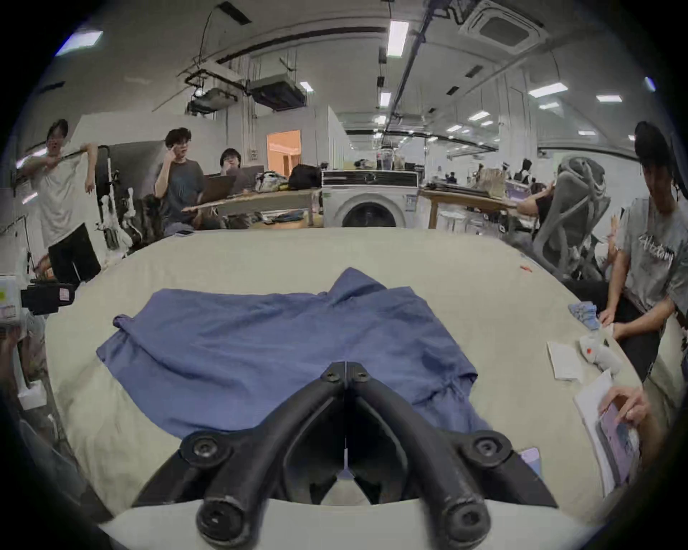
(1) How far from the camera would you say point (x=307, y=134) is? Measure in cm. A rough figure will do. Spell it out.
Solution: four hundred ninety-nine centimetres
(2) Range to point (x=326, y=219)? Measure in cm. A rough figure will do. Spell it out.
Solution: one hundred twenty-seven centimetres
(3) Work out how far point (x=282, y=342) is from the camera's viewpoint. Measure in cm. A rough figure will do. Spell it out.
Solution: twenty-eight centimetres
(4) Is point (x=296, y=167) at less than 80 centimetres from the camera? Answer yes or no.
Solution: no
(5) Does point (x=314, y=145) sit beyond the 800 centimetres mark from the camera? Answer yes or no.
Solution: no
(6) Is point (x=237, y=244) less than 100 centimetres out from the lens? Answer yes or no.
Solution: yes
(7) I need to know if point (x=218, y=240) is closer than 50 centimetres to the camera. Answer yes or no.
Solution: no
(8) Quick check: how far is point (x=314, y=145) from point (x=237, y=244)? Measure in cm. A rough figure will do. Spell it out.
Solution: five hundred seventy-two centimetres
